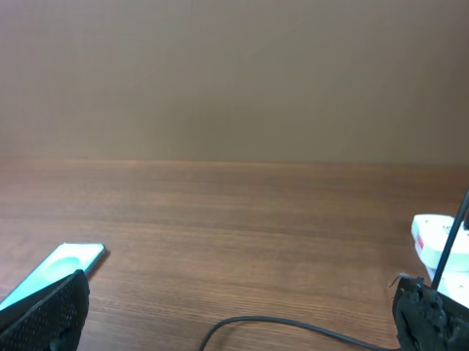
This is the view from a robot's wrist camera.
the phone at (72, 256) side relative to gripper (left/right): left
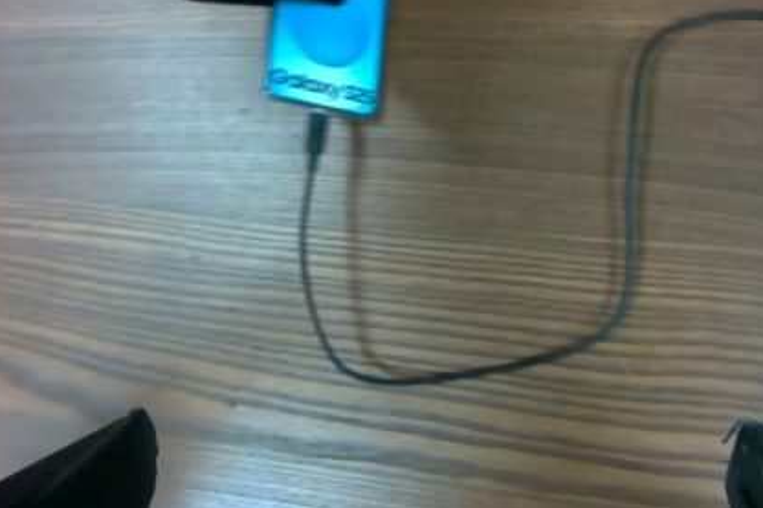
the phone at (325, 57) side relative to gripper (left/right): left
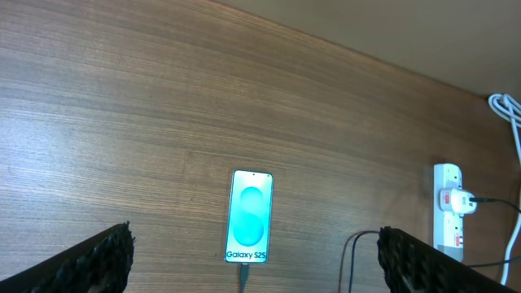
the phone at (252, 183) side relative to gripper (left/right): left
